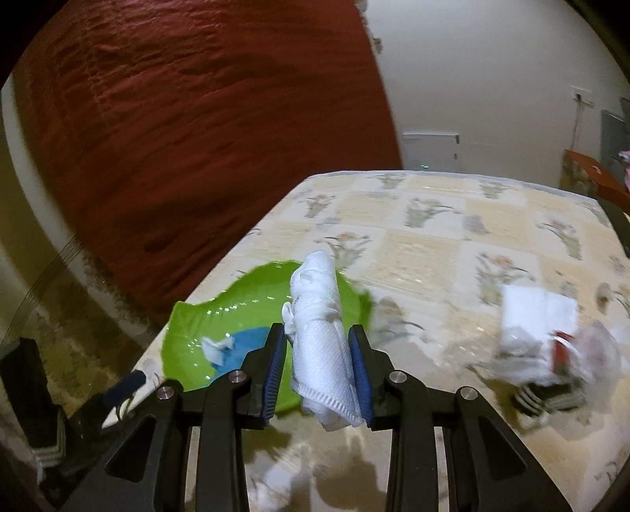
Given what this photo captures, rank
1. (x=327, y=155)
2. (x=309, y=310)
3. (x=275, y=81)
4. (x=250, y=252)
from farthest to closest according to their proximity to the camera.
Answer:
(x=327, y=155) > (x=275, y=81) > (x=250, y=252) > (x=309, y=310)

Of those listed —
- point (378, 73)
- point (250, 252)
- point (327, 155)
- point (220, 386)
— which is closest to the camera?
point (220, 386)

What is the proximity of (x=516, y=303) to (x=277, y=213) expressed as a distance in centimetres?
42.3

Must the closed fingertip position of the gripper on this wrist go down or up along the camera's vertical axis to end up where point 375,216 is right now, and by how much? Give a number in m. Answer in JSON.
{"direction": "up", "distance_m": 0.112}

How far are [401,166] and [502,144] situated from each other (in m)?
0.785

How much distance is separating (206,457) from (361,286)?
240 millimetres

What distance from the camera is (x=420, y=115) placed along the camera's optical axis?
129.4 centimetres

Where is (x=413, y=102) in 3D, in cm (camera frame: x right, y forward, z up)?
(65.3, 125.2, 110.5)

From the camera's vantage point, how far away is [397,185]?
1.303ft

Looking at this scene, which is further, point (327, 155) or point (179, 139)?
point (327, 155)

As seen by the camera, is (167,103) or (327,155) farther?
(327,155)

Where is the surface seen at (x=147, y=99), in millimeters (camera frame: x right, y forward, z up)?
(-393, 360, 393)

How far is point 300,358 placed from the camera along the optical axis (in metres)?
0.094

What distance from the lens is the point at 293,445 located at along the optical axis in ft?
0.537

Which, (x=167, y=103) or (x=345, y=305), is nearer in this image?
(x=345, y=305)

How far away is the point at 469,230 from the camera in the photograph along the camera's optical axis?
0.871 ft

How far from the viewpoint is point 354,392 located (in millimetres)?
86

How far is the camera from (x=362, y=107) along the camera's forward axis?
1.061 meters

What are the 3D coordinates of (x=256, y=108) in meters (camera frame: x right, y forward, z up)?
(-0.181, 0.608, 0.481)

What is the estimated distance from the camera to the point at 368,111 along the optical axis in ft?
3.682

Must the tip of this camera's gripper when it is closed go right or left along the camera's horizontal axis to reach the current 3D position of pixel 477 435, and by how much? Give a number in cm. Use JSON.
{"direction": "right", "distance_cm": 4.4}

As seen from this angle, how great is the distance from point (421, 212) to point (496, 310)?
0.187m

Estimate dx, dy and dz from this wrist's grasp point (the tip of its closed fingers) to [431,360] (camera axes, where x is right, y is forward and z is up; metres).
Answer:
(0.098, 0.051, -0.043)

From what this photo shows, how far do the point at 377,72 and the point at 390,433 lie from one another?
1.754 meters

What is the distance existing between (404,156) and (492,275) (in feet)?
5.457

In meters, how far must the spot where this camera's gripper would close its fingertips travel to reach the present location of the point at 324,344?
0.034

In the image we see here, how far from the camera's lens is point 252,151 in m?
0.638
